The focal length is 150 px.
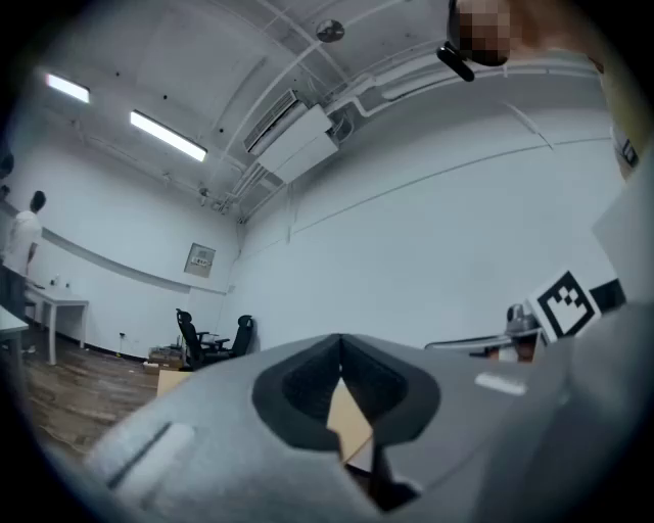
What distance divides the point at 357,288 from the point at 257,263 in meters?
1.659

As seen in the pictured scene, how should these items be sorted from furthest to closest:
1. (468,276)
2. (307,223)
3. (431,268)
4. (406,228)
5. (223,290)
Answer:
(223,290) > (307,223) > (406,228) > (431,268) > (468,276)

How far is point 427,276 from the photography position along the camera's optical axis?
76.8cm

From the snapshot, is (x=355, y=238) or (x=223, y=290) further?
(x=223, y=290)

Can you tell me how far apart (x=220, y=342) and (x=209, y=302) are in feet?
2.897

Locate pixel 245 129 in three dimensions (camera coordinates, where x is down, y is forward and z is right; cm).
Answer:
(-163.2, 143.6, -106.9)

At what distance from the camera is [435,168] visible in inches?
35.05

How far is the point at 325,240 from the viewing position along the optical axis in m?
1.358

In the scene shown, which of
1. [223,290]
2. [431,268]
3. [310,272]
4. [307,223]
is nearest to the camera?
[431,268]

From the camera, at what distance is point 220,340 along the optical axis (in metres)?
1.706

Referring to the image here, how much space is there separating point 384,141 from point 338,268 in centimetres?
134.4

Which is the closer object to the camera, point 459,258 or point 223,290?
point 459,258

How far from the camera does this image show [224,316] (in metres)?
2.392

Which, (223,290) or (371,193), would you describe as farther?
(223,290)

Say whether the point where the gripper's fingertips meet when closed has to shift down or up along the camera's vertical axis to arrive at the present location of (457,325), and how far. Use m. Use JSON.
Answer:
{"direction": "down", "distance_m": 0.269}

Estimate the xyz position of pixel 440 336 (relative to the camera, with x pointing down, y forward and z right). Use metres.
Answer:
(0.386, 0.632, 0.548)

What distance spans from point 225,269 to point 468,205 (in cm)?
334.6

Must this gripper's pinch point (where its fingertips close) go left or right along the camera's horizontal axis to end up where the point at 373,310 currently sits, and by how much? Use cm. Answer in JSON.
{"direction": "right", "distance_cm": 24.9}

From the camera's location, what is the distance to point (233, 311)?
2203 millimetres

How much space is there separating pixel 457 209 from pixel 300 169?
158.9 cm

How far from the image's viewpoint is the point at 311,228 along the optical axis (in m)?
1.541

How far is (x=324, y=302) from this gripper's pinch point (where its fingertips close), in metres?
1.077

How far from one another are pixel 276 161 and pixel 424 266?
1.759 metres

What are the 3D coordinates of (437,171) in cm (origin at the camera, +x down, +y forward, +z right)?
(-62.7, 87.6, 75.1)

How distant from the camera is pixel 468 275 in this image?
2.078 feet

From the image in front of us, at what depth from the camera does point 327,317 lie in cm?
109.1

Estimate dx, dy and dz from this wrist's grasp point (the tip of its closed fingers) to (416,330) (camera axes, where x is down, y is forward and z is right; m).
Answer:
(0.322, 0.605, 0.440)
